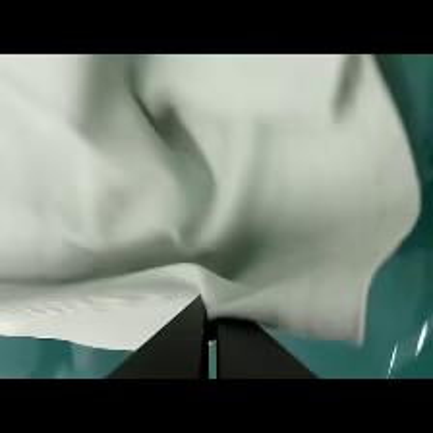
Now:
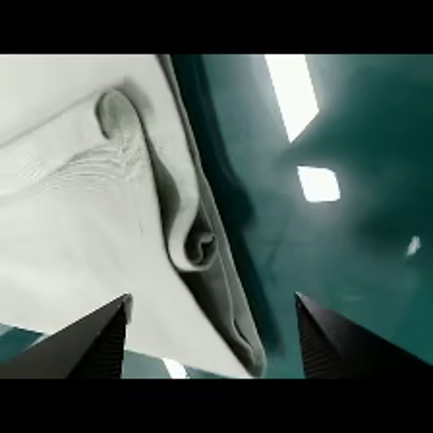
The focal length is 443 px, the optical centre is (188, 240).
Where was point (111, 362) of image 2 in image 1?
on the gripper
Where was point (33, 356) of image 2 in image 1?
on the gripper
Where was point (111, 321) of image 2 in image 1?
on the gripper
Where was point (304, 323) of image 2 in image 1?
on the gripper
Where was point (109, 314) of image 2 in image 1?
on the gripper
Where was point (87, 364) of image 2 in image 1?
on the gripper
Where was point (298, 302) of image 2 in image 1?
on the gripper
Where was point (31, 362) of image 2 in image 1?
on the gripper
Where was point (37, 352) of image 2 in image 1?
on the gripper
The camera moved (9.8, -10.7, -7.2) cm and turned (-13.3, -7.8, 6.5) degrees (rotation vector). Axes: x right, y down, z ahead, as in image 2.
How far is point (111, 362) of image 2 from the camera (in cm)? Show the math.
In image 1: it moves with the camera, so can't triangulate
Depth ≈ 14.6 cm
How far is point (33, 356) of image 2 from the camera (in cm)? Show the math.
In image 1: it moves with the camera, so can't triangulate
Depth ≈ 11.6 cm
